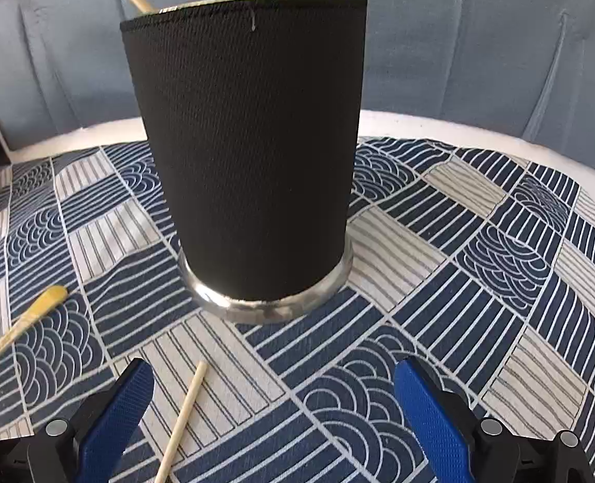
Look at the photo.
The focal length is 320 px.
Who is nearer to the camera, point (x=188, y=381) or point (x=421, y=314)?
point (x=188, y=381)
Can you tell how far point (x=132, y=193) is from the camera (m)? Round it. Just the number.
0.27
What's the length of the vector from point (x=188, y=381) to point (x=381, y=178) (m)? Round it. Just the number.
0.23
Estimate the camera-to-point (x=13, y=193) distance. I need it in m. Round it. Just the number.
0.31
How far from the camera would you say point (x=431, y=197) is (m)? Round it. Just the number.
0.27
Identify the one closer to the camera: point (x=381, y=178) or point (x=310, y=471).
point (x=310, y=471)
